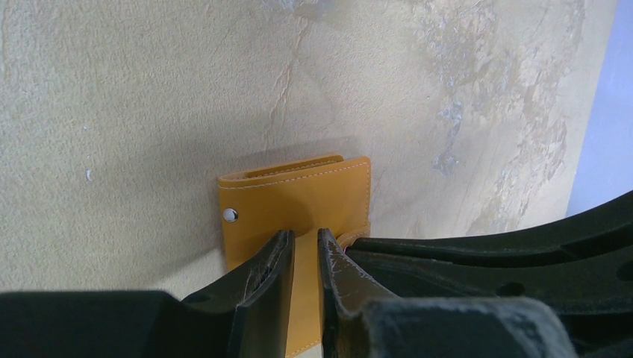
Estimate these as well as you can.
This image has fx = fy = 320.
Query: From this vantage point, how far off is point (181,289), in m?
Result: About 0.144 m
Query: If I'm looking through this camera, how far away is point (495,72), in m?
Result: About 0.260 m
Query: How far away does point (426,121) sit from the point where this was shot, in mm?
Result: About 221 mm
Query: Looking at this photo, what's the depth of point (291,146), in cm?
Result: About 16.0 cm
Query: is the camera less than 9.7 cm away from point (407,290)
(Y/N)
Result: N
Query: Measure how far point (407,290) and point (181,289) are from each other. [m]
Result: About 0.101 m
